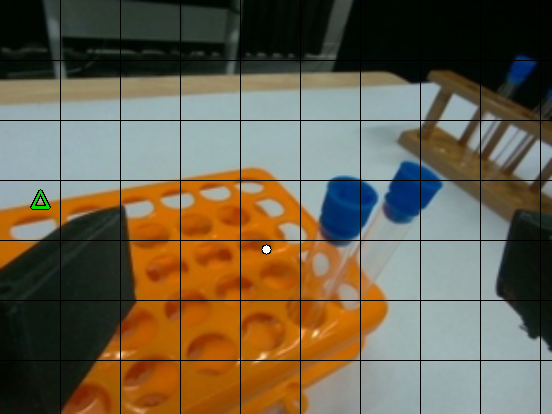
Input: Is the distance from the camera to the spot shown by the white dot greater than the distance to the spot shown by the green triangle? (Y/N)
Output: N
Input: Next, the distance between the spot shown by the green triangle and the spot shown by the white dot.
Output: 0.164 meters
